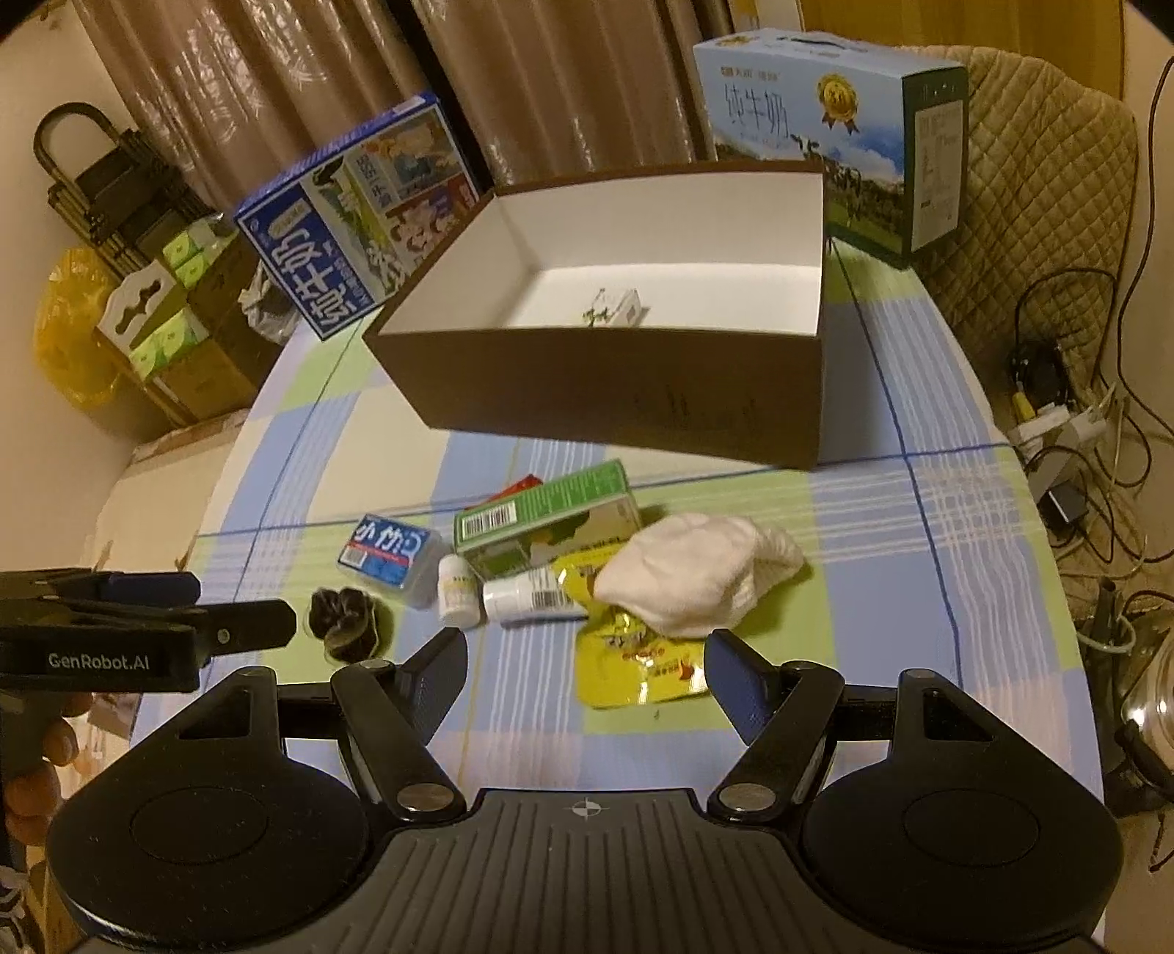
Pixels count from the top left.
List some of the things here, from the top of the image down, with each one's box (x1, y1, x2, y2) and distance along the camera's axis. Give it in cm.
blue milk box: [694, 29, 968, 267], 32.3 cm
blue milk box: [234, 93, 477, 338], 55.7 cm
brown storage box: [365, 162, 823, 468], 47.9 cm
brown storage box: [95, 236, 280, 426], 111.0 cm
green carton: [453, 460, 641, 580], 33.2 cm
white cloth: [594, 514, 805, 638], 27.6 cm
blue milk box: [338, 514, 448, 608], 37.8 cm
yellow plastic packet: [552, 544, 707, 708], 31.1 cm
small white bottle: [437, 554, 481, 630], 35.8 cm
small white bottle: [483, 567, 588, 624], 33.8 cm
dark brown scrunchie: [308, 588, 381, 663], 35.8 cm

